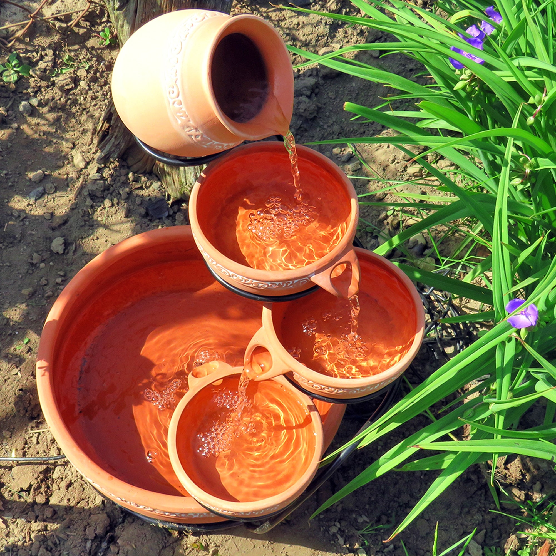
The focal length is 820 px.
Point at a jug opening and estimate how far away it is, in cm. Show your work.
Location: (239, 77)
Edges: (233, 32), (243, 123)
Span in the image = √((243 − 233)² + (123 − 32)²) = 92 px
True span ≈ 11.0 cm
Depth = focal length × true span / span in the image = 820 × 11.0 / 92 = 98.0 cm
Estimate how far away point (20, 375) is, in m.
1.230
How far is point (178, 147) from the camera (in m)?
0.958
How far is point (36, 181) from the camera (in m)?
1.359
